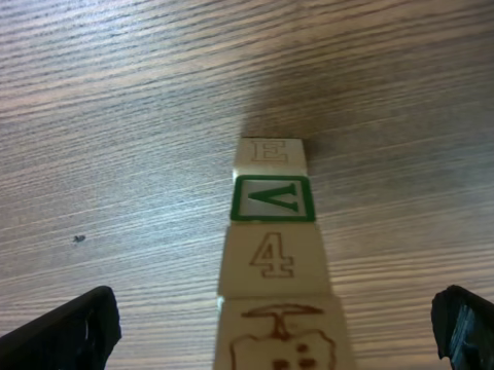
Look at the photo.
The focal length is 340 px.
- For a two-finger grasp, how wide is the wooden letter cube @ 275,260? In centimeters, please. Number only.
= 3.0
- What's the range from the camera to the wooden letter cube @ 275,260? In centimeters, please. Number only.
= 9.6
